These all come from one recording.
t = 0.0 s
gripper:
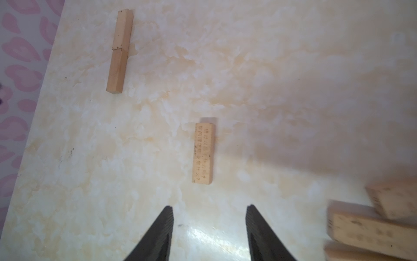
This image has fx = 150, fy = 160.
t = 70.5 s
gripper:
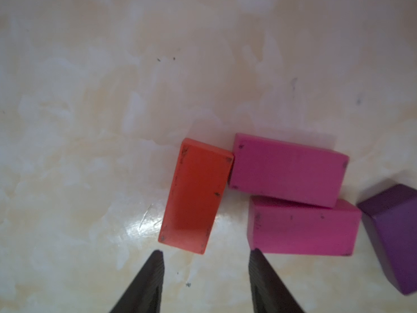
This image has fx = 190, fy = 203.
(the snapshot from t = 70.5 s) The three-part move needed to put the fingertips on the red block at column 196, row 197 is 0 cm to the left, 2 cm up and 2 cm forward.
